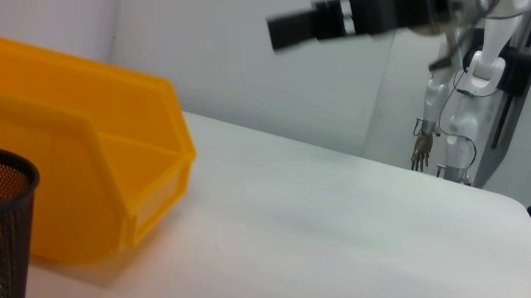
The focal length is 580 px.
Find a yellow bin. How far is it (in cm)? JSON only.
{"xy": [97, 161], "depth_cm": 38.3}
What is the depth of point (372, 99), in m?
0.830
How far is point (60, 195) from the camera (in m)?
0.398
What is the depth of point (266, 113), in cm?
85.7
